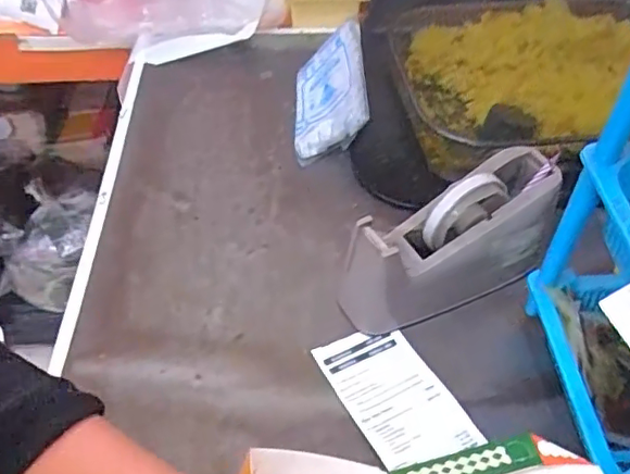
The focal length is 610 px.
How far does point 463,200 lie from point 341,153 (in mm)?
218

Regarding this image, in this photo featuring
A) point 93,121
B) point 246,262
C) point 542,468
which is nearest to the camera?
point 542,468

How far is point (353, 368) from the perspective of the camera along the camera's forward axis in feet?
1.678

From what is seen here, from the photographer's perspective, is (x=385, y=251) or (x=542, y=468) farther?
(x=385, y=251)

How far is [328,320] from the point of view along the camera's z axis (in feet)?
1.790

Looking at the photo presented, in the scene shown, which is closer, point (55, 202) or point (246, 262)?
point (246, 262)

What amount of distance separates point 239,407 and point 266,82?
1.489ft

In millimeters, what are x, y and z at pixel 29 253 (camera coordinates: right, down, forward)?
(-585, 35, 1254)

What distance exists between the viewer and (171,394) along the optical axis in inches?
19.56

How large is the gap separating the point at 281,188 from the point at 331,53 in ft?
0.664

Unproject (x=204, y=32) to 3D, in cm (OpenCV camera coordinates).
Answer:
(-15.4, -28.6, 85.5)

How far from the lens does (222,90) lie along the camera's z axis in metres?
0.773

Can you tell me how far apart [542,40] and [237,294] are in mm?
502

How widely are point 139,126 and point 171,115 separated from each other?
3.9cm

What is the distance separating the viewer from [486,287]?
55.7 centimetres

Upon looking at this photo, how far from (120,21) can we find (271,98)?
0.775 feet

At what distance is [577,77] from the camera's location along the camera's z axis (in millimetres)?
694

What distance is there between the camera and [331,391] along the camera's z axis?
1.634 feet

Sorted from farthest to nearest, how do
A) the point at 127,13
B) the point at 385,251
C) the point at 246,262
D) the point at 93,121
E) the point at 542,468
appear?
the point at 93,121 > the point at 127,13 > the point at 246,262 > the point at 385,251 > the point at 542,468

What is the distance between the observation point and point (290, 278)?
1.886 ft

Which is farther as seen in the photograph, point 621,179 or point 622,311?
point 621,179

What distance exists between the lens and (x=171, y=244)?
23.66 inches

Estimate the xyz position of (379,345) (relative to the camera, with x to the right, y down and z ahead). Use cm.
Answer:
(5.6, 9.3, 52.8)
